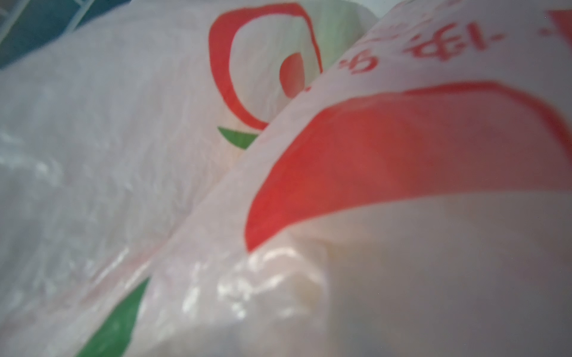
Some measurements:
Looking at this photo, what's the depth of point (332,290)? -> 6.3cm
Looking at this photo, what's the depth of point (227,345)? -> 6.8cm
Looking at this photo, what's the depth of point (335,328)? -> 5.7cm
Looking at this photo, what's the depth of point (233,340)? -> 6.8cm
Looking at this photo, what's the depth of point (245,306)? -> 6.7cm
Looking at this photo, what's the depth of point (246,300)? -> 6.8cm
